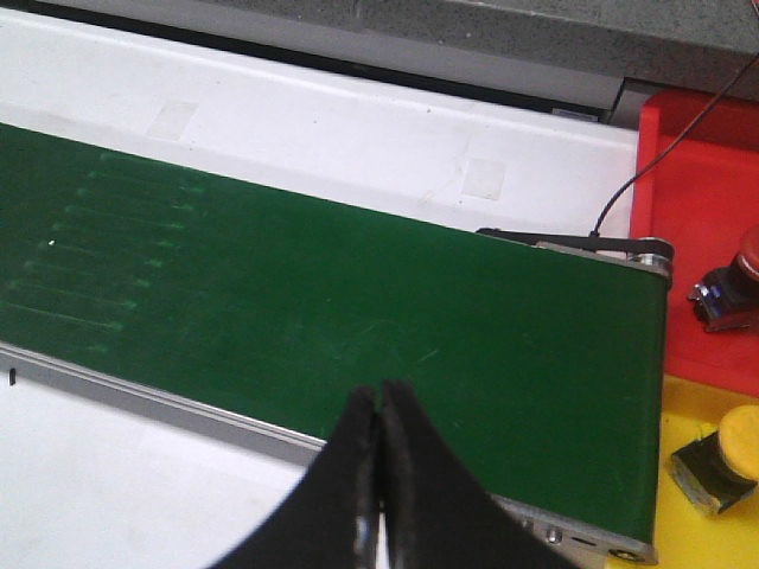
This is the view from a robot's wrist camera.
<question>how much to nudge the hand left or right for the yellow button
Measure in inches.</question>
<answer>6.8 inches right.</answer>
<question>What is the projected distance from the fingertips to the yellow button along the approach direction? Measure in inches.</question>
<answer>5.4 inches.</answer>
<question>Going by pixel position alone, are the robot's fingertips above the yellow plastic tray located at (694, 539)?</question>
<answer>Yes.</answer>
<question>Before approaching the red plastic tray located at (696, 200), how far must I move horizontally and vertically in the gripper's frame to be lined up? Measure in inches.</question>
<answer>9.6 inches right; 1.4 inches down.</answer>
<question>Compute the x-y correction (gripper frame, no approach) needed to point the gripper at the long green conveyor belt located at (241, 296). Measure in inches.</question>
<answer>3.2 inches left; 2.4 inches down.</answer>
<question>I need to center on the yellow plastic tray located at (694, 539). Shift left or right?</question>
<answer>Right.</answer>
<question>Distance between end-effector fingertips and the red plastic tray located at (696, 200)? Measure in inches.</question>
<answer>16.3 inches.</answer>
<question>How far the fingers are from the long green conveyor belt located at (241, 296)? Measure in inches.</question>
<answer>9.3 inches.</answer>
